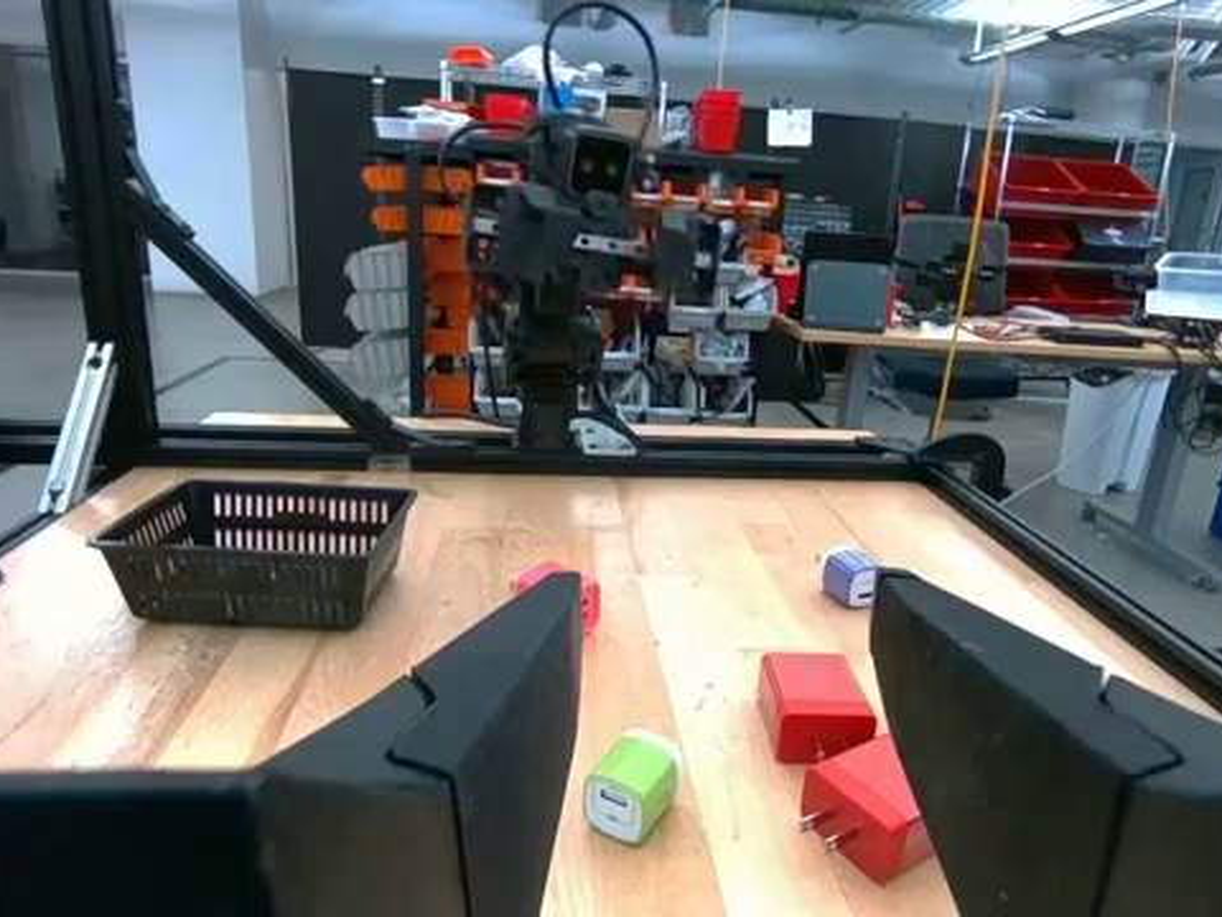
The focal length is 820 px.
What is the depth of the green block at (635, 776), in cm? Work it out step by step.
True span ≈ 4.5 cm
Edges: (606, 836), (657, 733)
Span in the image = sqrt((657 - 606)^2 + (836 - 733)^2) = 115 px
Distance = focal length * true span / span in the image = 820 * 4.5 / 115 = 32.1 cm
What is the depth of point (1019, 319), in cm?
272.1
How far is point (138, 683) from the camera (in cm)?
40.9
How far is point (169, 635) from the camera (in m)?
0.454
